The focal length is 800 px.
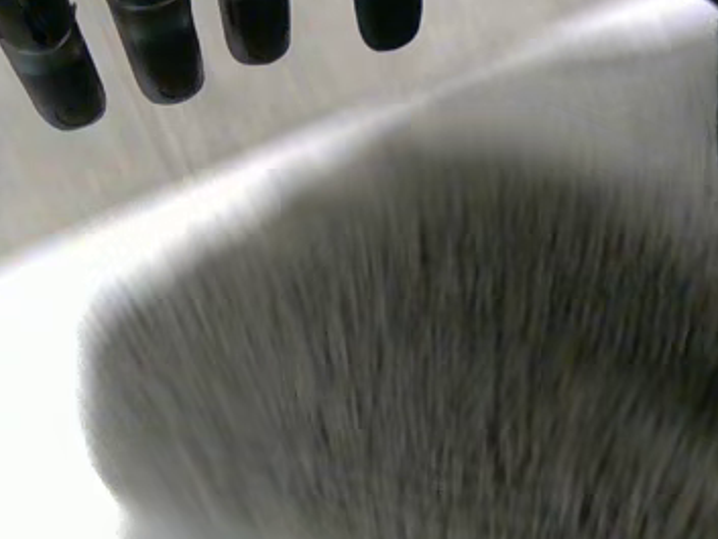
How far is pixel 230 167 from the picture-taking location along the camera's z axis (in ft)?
2.27

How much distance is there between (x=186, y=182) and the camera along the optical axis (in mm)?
686

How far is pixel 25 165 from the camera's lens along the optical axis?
0.64 meters

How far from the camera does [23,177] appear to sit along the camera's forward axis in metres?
0.64

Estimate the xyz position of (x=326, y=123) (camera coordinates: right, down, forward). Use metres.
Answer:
(-0.028, -0.128, 0.723)

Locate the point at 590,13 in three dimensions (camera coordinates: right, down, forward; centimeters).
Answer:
(23.2, -25.5, 80.4)

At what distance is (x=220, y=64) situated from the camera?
679 mm

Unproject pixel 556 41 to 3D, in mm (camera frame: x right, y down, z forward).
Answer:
(186, -214, 760)

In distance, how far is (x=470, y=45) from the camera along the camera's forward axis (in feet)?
2.51

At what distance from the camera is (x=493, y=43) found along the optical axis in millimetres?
774

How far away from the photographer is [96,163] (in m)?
0.66

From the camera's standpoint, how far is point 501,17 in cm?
77.2
